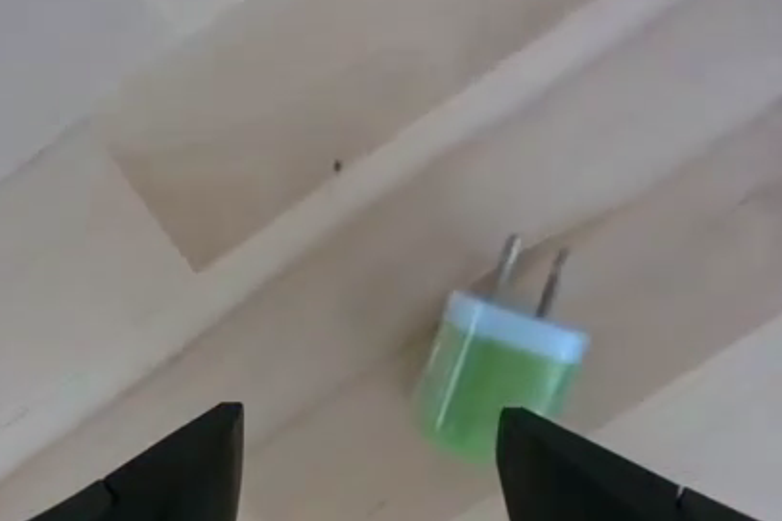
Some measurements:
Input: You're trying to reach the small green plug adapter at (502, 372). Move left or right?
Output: right
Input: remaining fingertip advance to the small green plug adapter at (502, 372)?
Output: 0.038 meters
